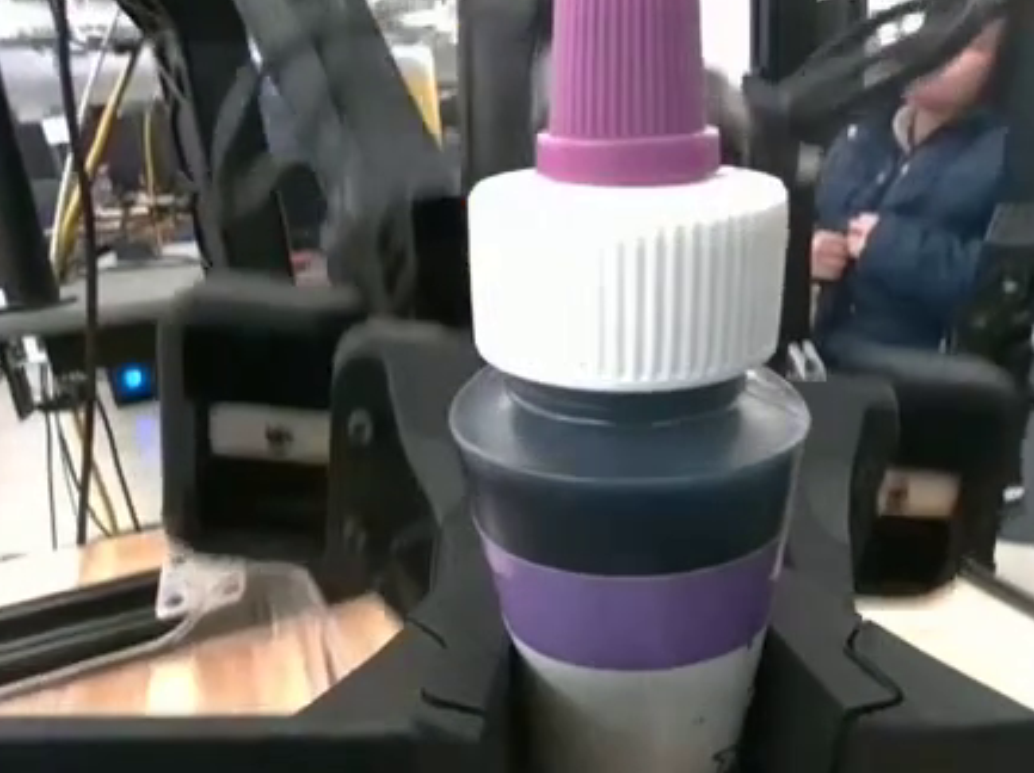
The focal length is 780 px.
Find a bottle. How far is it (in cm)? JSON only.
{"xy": [629, 435], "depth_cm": 5.9}
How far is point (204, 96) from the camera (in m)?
0.378
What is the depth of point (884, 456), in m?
0.155
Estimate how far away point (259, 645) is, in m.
0.445
